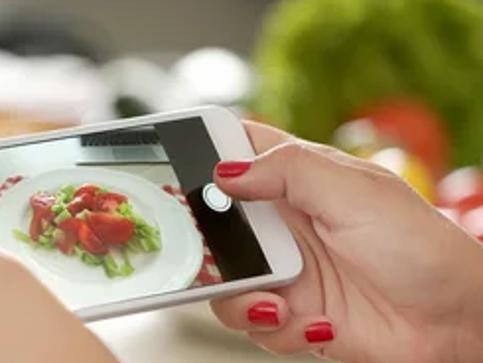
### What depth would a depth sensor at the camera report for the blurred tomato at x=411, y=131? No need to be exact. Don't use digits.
one thousand seven hundred twenty-six millimetres

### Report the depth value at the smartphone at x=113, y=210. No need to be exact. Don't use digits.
nine hundred sixty-eight millimetres

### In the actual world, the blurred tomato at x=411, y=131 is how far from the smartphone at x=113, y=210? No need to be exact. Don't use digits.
eight hundred four millimetres

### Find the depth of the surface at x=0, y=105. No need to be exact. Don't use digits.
one thousand nine hundred fifty-four millimetres

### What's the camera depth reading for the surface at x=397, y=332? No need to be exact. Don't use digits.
one thousand fifty-one millimetres

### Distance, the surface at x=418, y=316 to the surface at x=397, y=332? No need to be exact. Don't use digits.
eleven millimetres

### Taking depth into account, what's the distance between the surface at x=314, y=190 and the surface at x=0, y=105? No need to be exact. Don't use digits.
nine hundred fifty-nine millimetres

